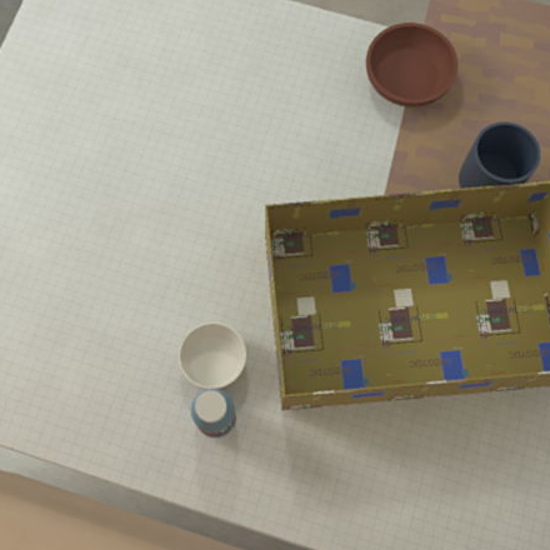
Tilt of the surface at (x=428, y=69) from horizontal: 0°
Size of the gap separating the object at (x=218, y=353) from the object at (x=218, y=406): 0.5cm
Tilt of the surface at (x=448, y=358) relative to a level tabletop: 0°
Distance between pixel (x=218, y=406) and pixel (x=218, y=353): 11.5cm
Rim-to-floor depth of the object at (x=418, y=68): 2.7cm
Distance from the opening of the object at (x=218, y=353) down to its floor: 2.8cm
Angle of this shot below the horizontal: 72°
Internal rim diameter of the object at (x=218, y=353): 6.9cm
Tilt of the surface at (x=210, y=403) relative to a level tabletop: 0°
